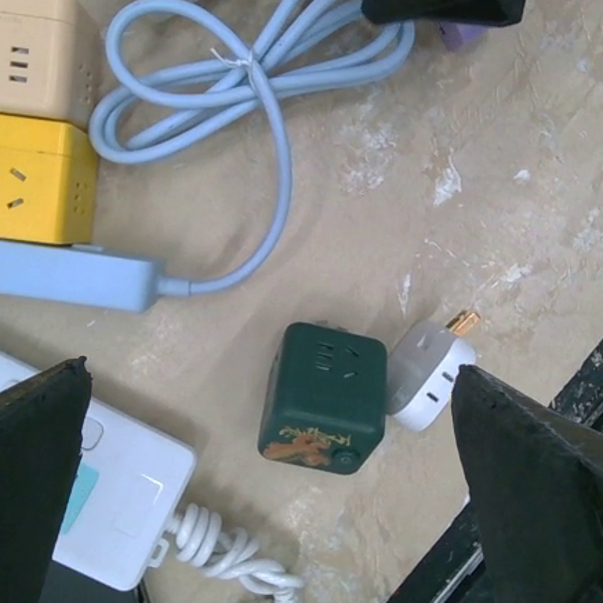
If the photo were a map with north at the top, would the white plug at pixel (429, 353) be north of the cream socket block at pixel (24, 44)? no
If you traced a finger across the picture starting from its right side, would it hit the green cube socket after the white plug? yes
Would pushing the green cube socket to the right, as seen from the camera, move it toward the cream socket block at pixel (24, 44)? no
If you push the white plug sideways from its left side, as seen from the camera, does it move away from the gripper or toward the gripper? away from the gripper
